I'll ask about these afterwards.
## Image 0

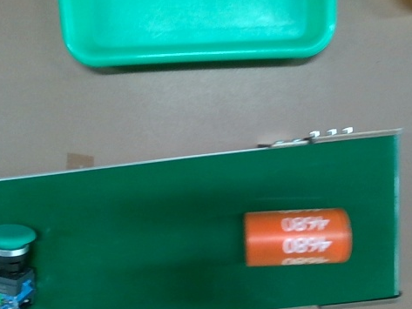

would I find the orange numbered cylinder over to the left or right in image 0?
right

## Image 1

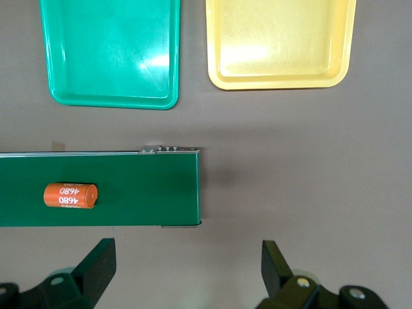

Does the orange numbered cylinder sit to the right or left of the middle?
left

